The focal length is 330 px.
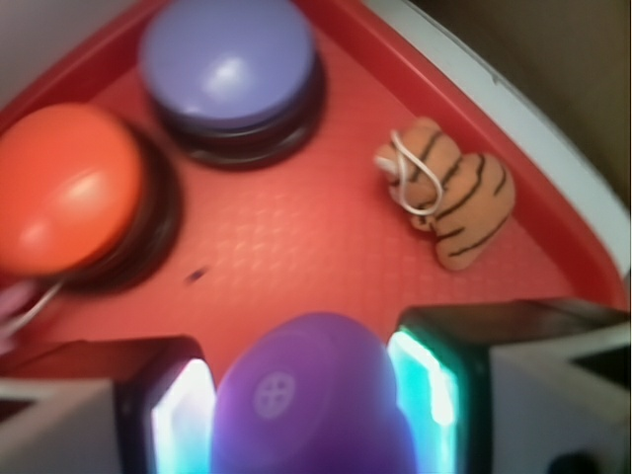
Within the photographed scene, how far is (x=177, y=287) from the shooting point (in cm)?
14.8

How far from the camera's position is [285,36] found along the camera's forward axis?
0.134m

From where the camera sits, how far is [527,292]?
150mm

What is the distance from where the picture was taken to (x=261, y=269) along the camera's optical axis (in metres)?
0.150

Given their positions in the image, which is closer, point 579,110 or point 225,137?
point 225,137

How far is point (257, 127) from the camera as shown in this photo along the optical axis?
0.444 feet

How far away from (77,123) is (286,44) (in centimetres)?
9.2

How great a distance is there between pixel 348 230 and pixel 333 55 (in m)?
0.096

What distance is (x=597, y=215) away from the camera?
0.162m

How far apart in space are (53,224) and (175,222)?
0.048 m

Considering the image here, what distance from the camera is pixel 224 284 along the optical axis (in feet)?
0.489

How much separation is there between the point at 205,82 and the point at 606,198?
0.704 feet

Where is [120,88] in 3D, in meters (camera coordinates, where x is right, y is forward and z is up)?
(-0.096, 0.167, 0.082)

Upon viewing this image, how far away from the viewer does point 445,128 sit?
155mm

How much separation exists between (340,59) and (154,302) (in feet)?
0.507

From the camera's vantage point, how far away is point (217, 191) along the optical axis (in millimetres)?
157

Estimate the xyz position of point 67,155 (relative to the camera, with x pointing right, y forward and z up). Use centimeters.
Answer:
(-9.1, 12.2, 3.4)

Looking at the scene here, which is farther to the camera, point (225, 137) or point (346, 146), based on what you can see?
point (346, 146)

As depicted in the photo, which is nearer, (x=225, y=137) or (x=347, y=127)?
(x=225, y=137)

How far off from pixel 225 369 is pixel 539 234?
161mm

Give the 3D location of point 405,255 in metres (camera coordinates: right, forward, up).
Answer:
(0.049, 0.152, -0.006)
